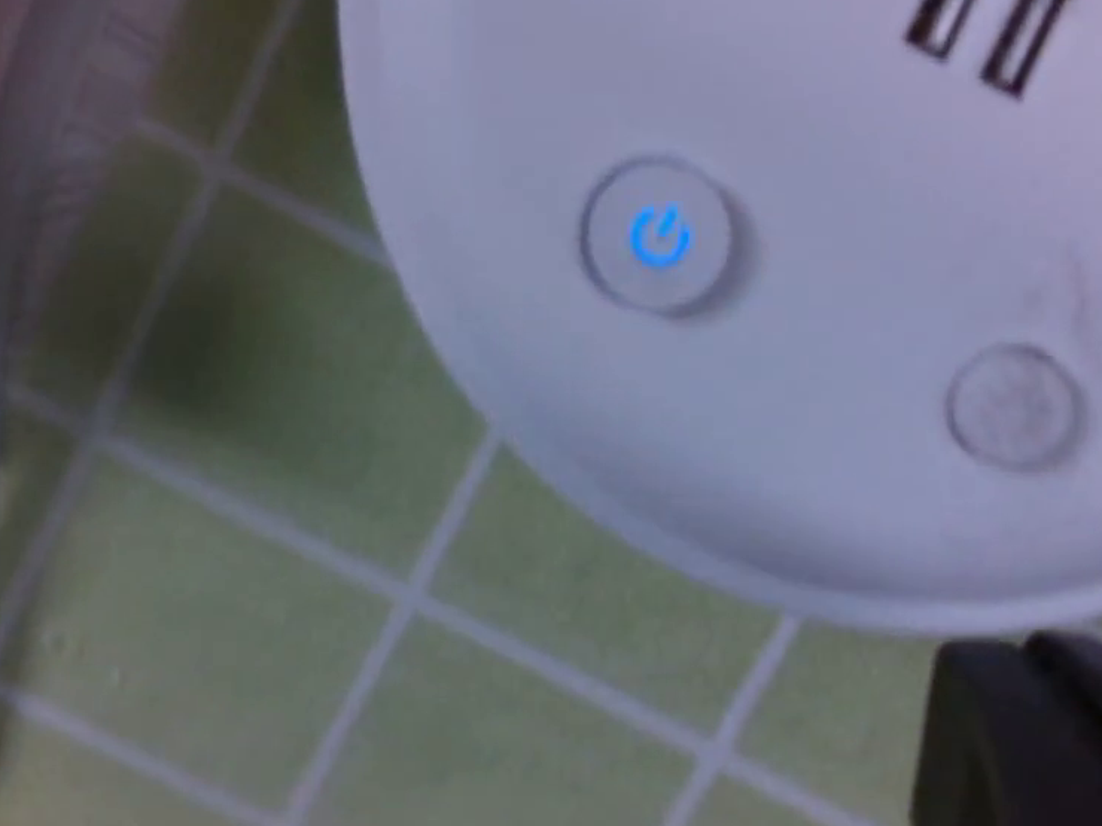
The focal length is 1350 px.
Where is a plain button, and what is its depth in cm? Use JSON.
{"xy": [1013, 404], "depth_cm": 14.9}
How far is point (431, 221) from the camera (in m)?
0.149
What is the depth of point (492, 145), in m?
0.145
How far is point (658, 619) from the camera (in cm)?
18.8
